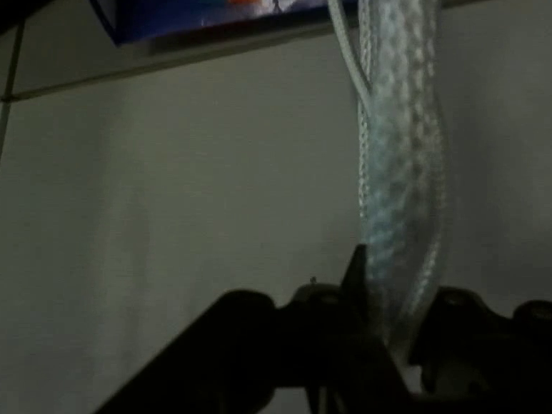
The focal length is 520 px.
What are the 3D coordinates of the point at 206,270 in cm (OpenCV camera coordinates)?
(-4.8, 4.4, 36.4)

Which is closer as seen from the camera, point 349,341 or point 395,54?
point 349,341

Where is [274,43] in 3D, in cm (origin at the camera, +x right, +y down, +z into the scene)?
(-0.1, -13.7, 43.8)

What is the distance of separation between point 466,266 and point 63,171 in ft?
1.03

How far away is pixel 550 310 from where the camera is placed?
123mm

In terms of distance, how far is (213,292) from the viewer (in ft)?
1.17

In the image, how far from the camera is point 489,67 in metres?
0.38

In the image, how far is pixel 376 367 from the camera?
0.09 meters

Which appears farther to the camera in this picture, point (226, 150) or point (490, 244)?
point (226, 150)

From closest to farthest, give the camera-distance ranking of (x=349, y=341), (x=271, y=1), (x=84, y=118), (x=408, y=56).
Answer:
(x=349, y=341), (x=408, y=56), (x=271, y=1), (x=84, y=118)

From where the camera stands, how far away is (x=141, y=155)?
0.42 metres

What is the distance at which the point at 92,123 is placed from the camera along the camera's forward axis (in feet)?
1.45

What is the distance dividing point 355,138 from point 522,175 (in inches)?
4.56

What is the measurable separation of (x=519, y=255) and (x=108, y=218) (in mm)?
288

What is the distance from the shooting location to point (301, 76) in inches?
16.40

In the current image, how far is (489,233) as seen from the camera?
0.33 metres

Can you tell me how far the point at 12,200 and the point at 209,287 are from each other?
18.8cm
